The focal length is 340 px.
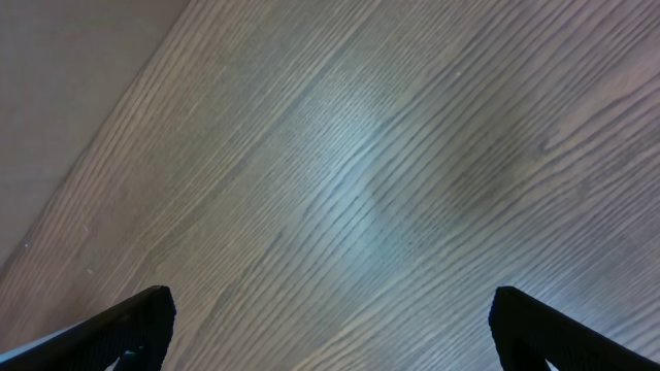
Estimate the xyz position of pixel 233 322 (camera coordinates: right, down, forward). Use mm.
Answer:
(-111, 164, 396)

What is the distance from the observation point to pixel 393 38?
1.065 ft

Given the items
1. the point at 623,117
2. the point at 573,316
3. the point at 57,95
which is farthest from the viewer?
the point at 57,95

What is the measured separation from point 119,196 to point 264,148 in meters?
0.207

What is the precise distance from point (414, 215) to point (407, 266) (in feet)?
0.173

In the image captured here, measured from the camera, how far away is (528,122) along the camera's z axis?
30.4 cm

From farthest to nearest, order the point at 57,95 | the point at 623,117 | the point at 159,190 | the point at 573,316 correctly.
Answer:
the point at 159,190, the point at 57,95, the point at 573,316, the point at 623,117

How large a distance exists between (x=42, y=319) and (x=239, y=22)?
0.491 m

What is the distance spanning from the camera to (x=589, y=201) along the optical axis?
298 mm

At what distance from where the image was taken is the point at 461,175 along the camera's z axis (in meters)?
0.322

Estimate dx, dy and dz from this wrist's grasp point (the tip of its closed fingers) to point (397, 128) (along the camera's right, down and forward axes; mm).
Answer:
(70, -90, 237)

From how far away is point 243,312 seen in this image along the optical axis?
39.1cm

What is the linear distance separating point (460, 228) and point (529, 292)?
0.288ft

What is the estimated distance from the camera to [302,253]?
36.7cm

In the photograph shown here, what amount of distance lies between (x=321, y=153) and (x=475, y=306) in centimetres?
21.9

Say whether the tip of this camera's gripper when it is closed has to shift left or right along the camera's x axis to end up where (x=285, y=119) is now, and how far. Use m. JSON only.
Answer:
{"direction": "left", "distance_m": 0.045}

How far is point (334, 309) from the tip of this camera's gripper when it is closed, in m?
0.289

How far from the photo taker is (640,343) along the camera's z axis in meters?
0.300

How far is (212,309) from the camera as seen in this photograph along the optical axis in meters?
0.401

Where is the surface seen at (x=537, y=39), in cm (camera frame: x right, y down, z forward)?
(18.8, -12.9, 29.6)

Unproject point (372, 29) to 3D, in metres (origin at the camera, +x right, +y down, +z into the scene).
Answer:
(0.045, -0.153, 0.328)

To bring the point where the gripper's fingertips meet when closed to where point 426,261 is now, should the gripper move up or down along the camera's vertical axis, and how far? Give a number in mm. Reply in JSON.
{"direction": "down", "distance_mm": 43}

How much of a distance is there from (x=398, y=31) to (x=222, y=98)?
0.200m

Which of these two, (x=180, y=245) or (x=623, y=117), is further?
(x=180, y=245)

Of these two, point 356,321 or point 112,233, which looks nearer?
point 356,321

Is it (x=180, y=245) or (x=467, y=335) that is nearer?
(x=467, y=335)

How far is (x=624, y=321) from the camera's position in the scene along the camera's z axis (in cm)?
30.1
